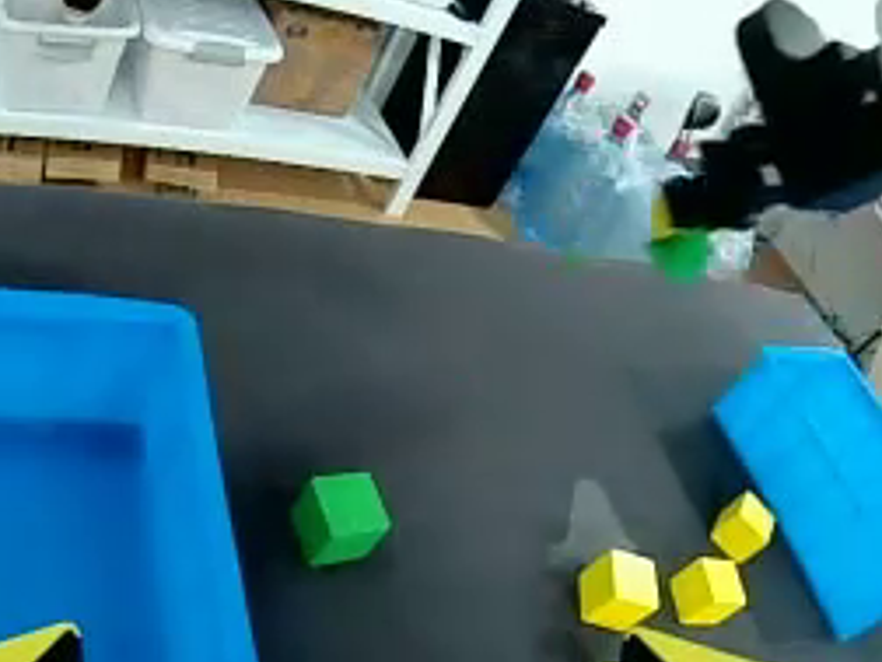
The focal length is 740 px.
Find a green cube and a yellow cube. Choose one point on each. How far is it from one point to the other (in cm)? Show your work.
Green cube: pixel (341, 520), depth ≈ 31.2 cm
Yellow cube: pixel (621, 579), depth ≈ 34.5 cm
Difference in the image plane ≈ 14.7 cm
Depth difference = 34.5 - 31.2 = 3.3 cm
Distance = sqrt(difference in the image plane^2 + depth difference^2) = sqrt(14.7^2 + 3.3^2) = 15.1 cm
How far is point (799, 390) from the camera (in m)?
0.571
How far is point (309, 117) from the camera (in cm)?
179.3
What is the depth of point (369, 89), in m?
2.031
